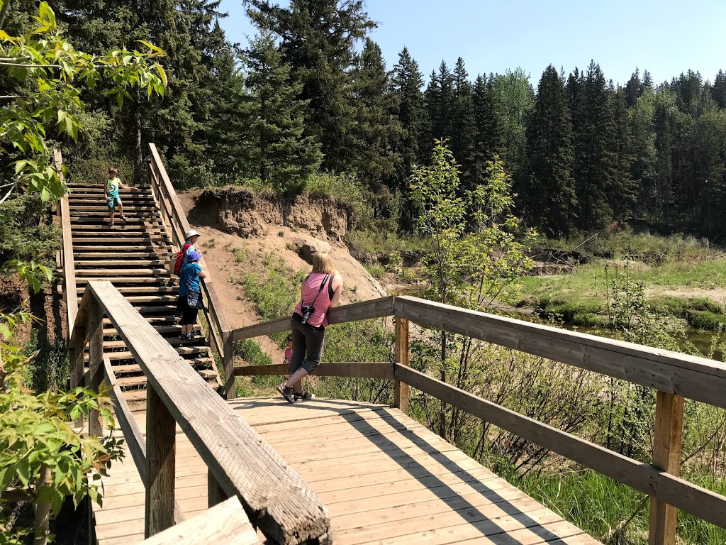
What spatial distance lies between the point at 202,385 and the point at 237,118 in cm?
2465

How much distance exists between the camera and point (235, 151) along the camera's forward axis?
24.5 metres

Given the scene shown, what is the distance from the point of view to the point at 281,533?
1.08 metres

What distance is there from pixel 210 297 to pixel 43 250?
3635 millimetres

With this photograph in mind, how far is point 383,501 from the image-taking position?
130 inches

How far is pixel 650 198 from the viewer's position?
71.5 metres

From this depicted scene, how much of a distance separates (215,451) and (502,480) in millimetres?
2683

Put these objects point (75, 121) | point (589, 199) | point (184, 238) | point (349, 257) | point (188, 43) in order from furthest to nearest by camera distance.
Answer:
point (589, 199) > point (349, 257) > point (188, 43) > point (184, 238) > point (75, 121)

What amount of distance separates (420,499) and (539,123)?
63.4 meters

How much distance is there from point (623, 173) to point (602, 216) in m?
6.58

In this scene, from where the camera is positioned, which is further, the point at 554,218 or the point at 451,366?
the point at 554,218

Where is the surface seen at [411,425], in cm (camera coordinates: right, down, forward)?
(39, 121, 463)

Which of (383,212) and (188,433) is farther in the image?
(383,212)

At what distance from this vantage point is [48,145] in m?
10.3

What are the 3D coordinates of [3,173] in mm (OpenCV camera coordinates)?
(-5757, -1586, 9336)

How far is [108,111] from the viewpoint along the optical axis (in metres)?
20.6

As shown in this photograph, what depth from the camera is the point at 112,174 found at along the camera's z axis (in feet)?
43.5

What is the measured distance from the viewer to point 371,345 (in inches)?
493

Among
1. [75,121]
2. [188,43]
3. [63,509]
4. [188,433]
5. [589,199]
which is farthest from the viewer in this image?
[589,199]

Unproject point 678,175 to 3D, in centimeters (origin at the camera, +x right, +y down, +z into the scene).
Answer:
(3970, -1216, 7319)

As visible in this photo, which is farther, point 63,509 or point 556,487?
point 63,509

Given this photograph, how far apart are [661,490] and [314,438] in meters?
2.55

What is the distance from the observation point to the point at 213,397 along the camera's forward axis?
5.69 feet
